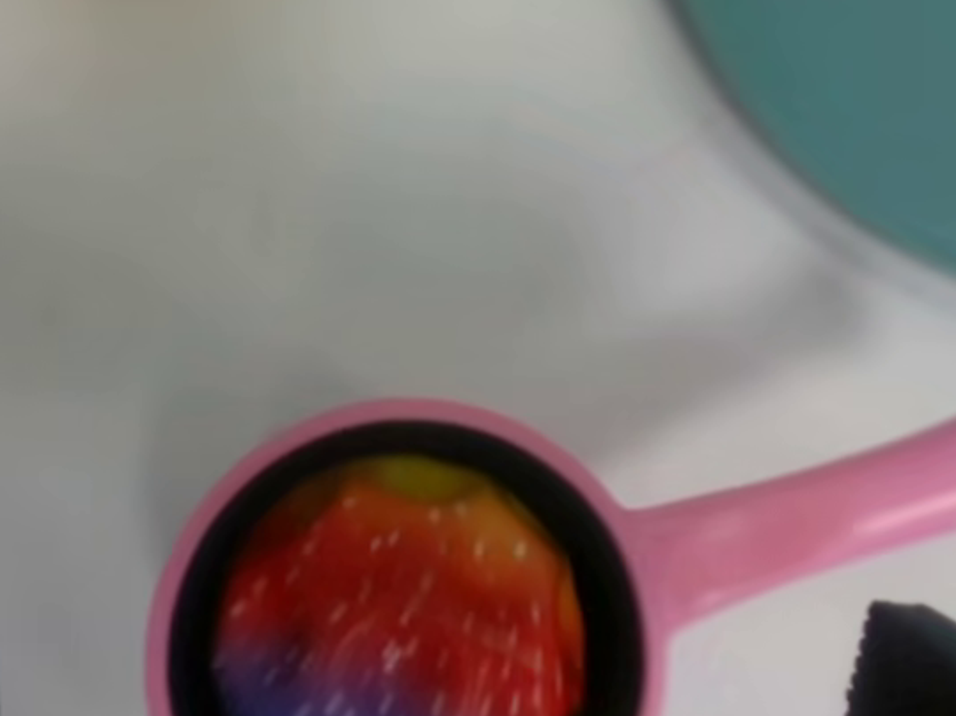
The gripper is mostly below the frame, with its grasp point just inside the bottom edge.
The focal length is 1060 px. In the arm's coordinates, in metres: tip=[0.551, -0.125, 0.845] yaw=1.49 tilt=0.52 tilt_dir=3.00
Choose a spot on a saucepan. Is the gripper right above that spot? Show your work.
Saucepan: at (790, 539)
Where the gripper would land: (415, 656)
Offset right in the picture ≈ 0.060 m
Offset up in the picture ≈ 0.018 m
Picture right, in the arm's axes = (cos(yaw), sin(yaw)) = (cos(1.49), sin(1.49)) = (0.081, 0.997)
Picture up, in the arm's axes = (-sin(yaw), cos(yaw)) = (-0.997, 0.081)
Move = offset right · picture right + offset up · picture up = 0.060 · (0.081, 0.997) + 0.018 · (-0.997, 0.081) = (-0.013, 0.061) m
Goal = tip + move = (0.551, -0.125) + (-0.013, 0.061) = (0.538, -0.064) m
Distance to move = √((-0.013)² + 0.061²) = 0.062 m
Lined up (within 0.02 m)? 0.062 ≥ 0.02, so no
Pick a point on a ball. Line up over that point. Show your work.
Ball: at (399, 645)
Where the gripper would land: (415, 656)
Offset right in the picture ≈ -0.002 m
Offset up in the picture ≈ 0.001 m
Picture right, in the arm's axes = (cos(yaw), sin(yaw)) = (cos(1.49), sin(1.49)) = (0.081, 0.997)
Picture up, in the arm's axes = (-sin(yaw), cos(yaw)) = (-0.997, 0.081)
Move = offset right · picture right + offset up · picture up = -0.002 · (0.081, 0.997) + 0.001 · (-0.997, 0.081) = (-0.001, -0.002) m
Goal = tip + move = (0.551, -0.125) + (-0.001, -0.002) = (0.550, -0.127) m
Distance to move = √((-0.001)² + (-0.002)²) = 0.002 m
Lined up before moving (within 0.02 m)? 0.002 < 0.02, so yes
